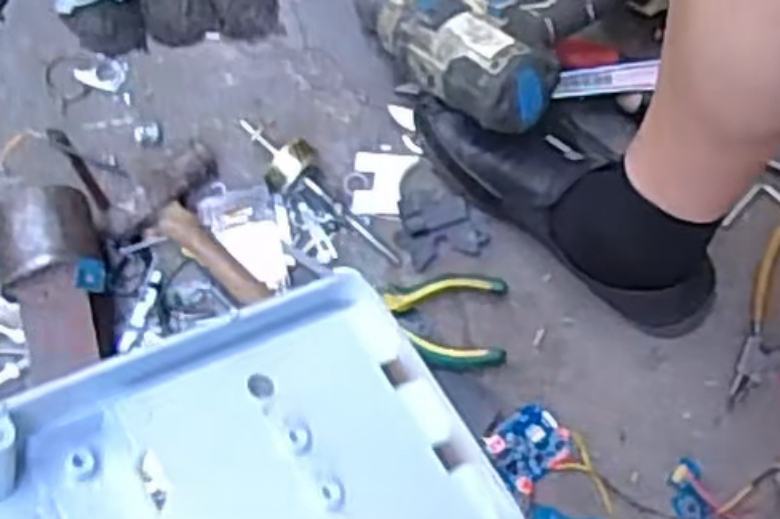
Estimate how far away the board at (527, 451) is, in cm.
70.2
